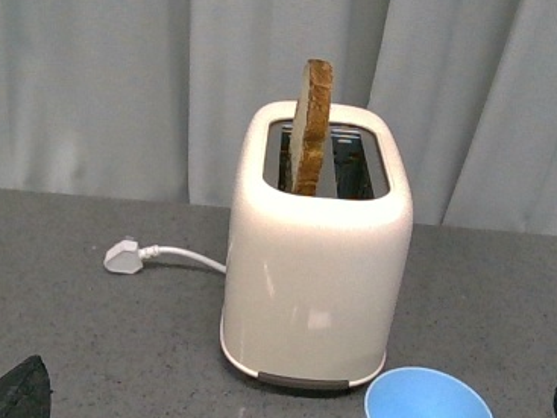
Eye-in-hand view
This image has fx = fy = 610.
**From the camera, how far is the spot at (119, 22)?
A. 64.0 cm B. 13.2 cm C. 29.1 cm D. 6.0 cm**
A

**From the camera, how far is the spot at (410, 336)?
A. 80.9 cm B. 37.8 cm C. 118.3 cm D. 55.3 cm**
D

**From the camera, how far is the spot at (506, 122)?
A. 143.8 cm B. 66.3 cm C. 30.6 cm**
B

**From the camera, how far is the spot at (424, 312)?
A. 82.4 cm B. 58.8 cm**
B

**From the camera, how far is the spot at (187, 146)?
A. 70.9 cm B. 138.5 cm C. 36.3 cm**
A

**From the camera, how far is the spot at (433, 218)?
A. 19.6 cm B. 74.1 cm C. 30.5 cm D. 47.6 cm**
B

